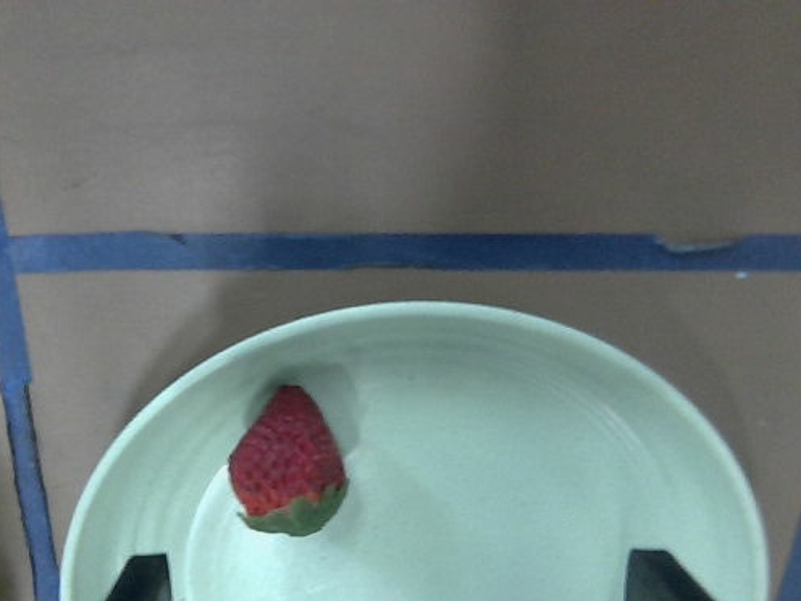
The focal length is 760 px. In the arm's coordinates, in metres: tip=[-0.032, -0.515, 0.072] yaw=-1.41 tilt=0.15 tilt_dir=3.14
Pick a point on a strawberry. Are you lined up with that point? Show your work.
Strawberry: pixel (288, 477)
Going straight down, the gripper lands at: (392, 451)
Gap right in the picture ≈ -0.026 m
Gap up in the picture ≈ 0.004 m
Picture right, in the arm's axes = (cos(yaw), sin(yaw)) = (cos(-1.41), sin(-1.41)) = (0.160, -0.987)
Picture up, in the arm's axes = (-sin(yaw), cos(yaw)) = (0.987, 0.160)
Move = gap right * picture right + gap up * picture up = -0.026 * (0.160, -0.987) + 0.004 * (0.987, 0.160) = (0.000, 0.026) m
New position = tip + move = (-0.032, -0.515) + (0.000, 0.026) = (-0.032, -0.489) m
Length of the move = sqrt(0.000^2 + 0.026^2) = 0.026 m
Lined up (within 0.02 m)? 0.026 >= 0.02, so no
